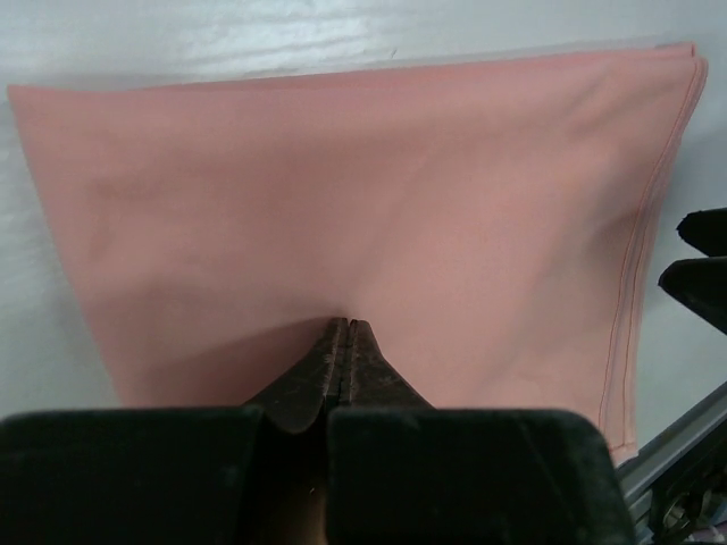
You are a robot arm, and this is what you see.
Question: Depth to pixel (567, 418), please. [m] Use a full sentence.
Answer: Pixel (567, 418) is at a depth of 0.034 meters.

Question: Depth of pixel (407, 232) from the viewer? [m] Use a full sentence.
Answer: The depth of pixel (407, 232) is 0.155 meters.

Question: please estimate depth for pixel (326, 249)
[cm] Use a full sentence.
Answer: From where the picture was taken, pixel (326, 249) is about 14.1 centimeters away.

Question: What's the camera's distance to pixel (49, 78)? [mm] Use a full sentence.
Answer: Seen from the camera, pixel (49, 78) lies at a depth of 96 millimeters.

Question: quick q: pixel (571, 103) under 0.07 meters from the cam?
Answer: No

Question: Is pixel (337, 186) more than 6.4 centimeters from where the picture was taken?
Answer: Yes

